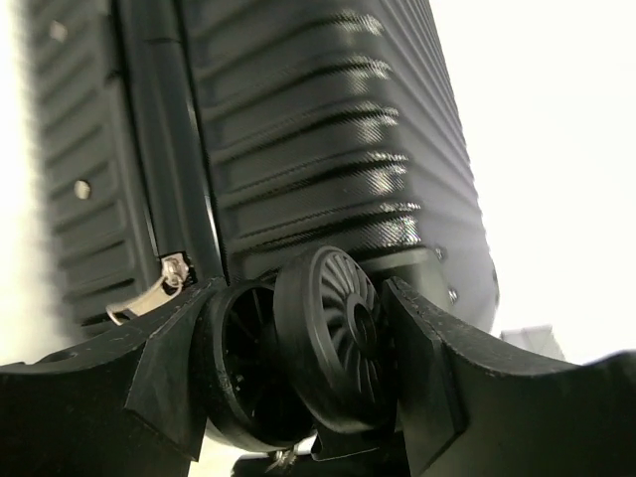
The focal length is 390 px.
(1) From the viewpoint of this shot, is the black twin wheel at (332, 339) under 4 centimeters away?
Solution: no
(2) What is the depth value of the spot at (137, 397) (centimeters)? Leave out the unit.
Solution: 7.6
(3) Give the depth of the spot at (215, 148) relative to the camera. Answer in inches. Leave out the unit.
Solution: 7.5
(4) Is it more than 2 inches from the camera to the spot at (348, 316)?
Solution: yes
